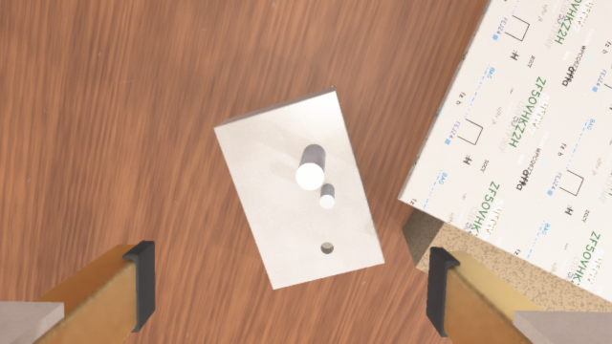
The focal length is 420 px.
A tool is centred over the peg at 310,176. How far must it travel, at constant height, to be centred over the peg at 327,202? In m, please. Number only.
0.019
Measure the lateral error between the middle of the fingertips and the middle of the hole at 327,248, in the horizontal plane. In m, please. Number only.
0.022
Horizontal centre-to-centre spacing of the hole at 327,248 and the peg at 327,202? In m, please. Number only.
0.032
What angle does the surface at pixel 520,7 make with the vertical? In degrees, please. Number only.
70
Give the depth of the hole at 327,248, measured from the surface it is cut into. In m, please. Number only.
0.006
